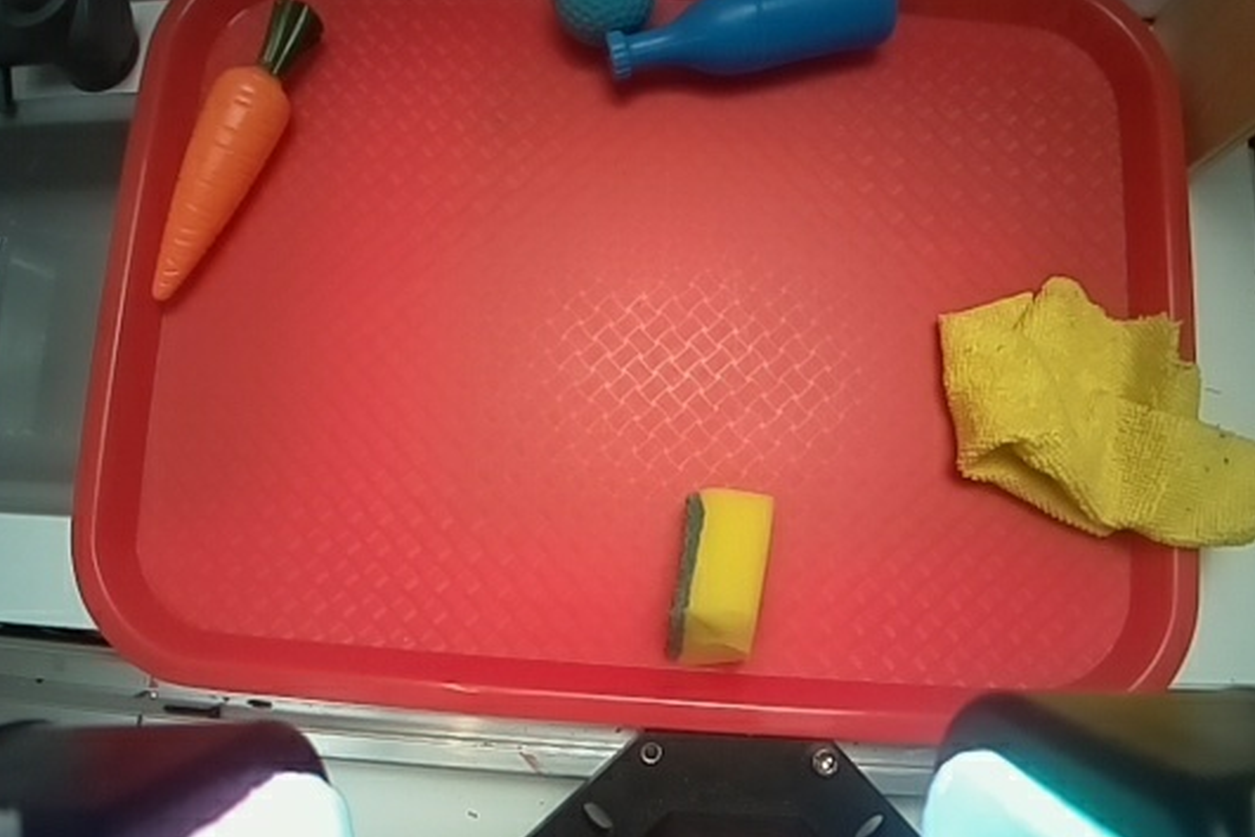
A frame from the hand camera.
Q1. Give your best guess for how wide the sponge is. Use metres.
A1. 0.027 m

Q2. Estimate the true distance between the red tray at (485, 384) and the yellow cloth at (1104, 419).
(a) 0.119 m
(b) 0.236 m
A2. b

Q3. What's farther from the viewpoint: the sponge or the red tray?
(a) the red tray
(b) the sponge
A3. a

